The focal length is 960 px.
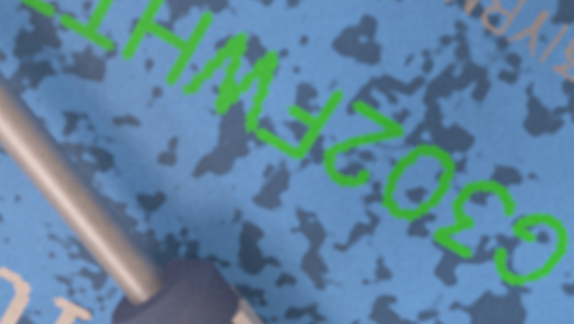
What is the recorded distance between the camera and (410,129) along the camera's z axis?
154 millimetres

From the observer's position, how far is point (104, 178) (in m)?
0.16

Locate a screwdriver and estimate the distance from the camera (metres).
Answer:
[167, 312], 0.146 metres

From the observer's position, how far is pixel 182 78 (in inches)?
6.01

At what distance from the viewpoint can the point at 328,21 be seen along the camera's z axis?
0.15 m
